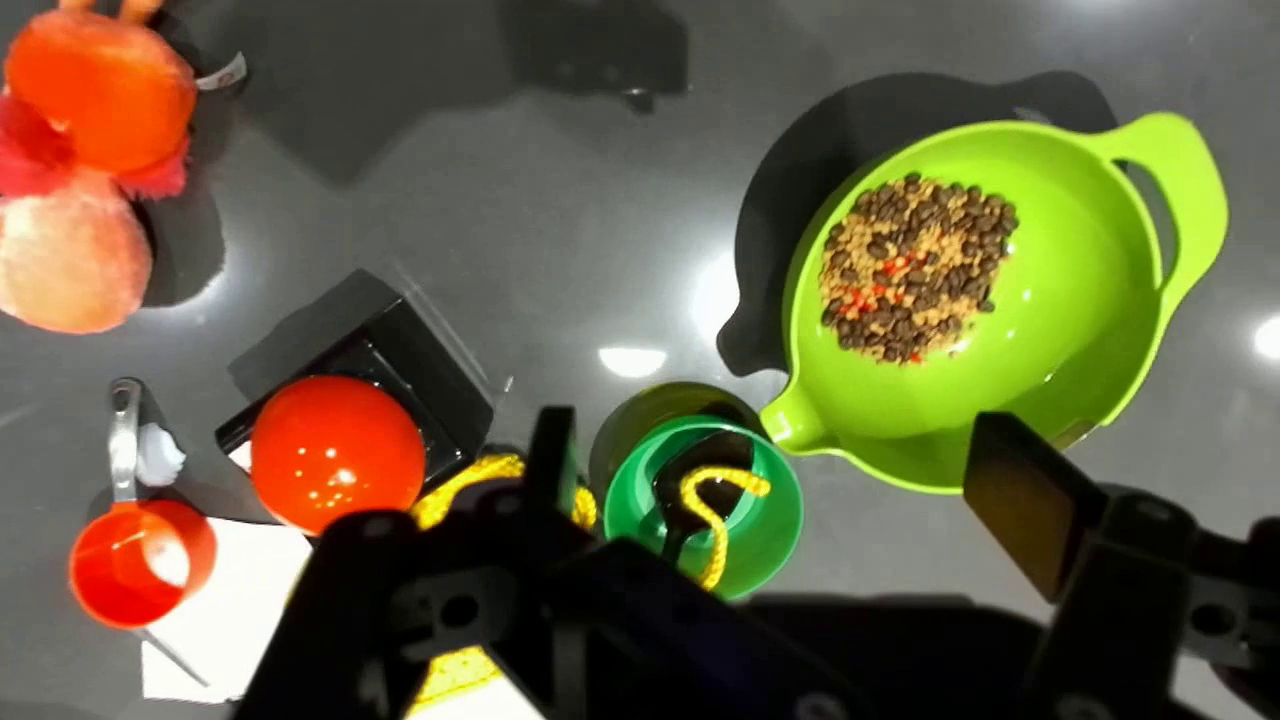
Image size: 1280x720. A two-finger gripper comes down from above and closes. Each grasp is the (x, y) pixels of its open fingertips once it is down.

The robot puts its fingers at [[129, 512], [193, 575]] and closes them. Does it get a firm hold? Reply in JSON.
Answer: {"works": false, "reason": "too_narrow"}

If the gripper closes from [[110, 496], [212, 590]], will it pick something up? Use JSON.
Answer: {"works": true}

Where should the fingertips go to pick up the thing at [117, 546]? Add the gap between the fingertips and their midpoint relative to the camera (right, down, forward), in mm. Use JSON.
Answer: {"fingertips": [[108, 496], [217, 587]], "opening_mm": 90, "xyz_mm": [-317, 120, 486]}

